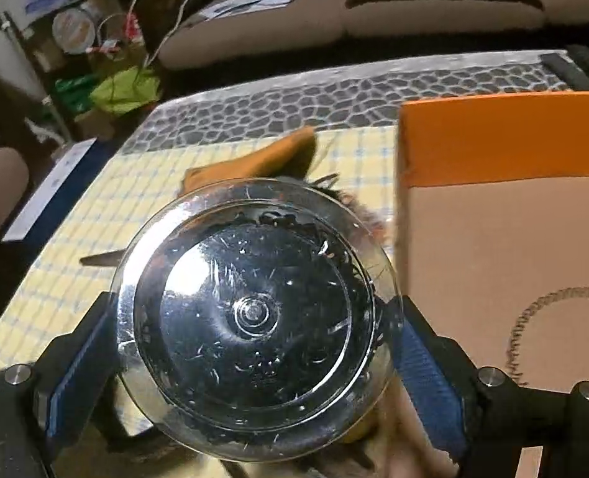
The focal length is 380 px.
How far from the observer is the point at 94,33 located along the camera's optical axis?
1.31 metres

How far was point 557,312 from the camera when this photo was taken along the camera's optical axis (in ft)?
0.78

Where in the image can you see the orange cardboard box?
(506, 135)

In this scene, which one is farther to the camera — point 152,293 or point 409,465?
point 409,465

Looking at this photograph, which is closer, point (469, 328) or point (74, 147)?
point (469, 328)

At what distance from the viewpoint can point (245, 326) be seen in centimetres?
9.9

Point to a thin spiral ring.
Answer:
(587,359)

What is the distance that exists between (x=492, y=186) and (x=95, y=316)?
352 millimetres

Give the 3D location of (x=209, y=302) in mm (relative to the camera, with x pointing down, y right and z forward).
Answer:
(17, -22, 100)

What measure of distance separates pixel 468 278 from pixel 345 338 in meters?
0.22

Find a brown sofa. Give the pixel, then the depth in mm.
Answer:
(378, 17), 870 mm

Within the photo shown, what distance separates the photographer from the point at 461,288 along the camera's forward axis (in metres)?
0.28

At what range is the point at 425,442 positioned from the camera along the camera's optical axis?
0.21 meters

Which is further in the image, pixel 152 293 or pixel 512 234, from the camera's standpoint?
pixel 512 234

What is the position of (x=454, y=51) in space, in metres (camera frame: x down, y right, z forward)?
(-0.491, 0.449, 0.885)

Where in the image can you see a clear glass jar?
(258, 321)

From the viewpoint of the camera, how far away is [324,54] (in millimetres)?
991

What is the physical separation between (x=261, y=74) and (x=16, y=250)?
2.746ft

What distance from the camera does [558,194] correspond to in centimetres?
30.4

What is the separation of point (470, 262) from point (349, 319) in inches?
9.08

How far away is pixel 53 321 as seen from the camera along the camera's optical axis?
35.3 cm
